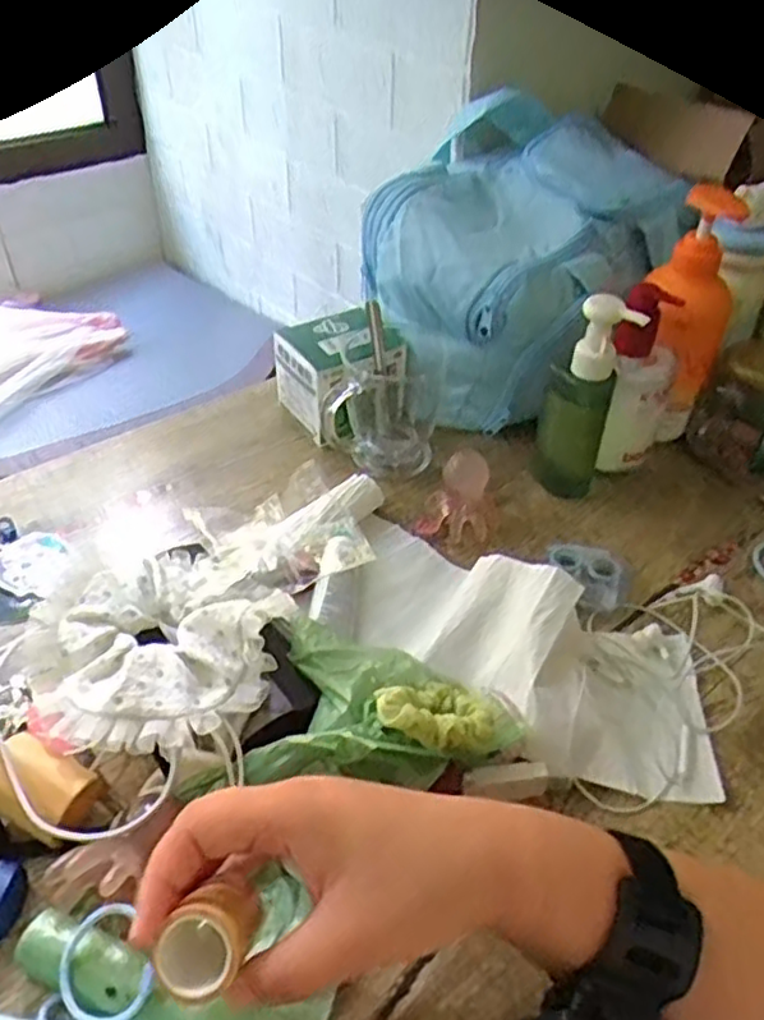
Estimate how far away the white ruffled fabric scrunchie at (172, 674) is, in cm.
46.5
